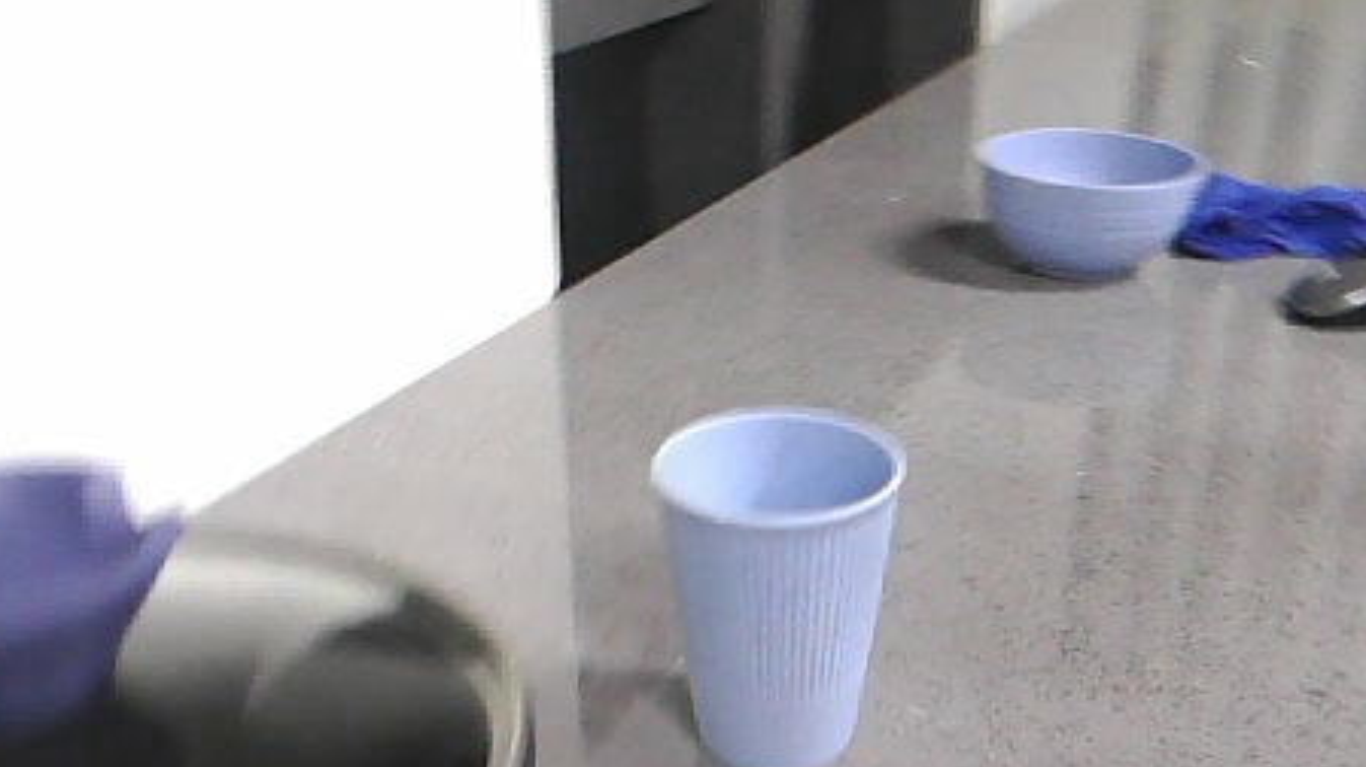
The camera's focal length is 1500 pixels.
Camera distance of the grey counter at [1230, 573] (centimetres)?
The grey counter at [1230, 573] sits about 65 cm away.
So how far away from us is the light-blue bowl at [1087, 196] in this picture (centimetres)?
93 cm or so.
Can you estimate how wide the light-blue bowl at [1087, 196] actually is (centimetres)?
That'd be about 14 cm.
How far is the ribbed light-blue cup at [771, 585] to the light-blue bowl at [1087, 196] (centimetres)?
My estimate is 54 cm.
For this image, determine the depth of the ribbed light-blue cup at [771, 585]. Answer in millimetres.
479 mm, roughly.
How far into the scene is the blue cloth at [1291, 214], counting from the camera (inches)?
About 42 in from the camera.
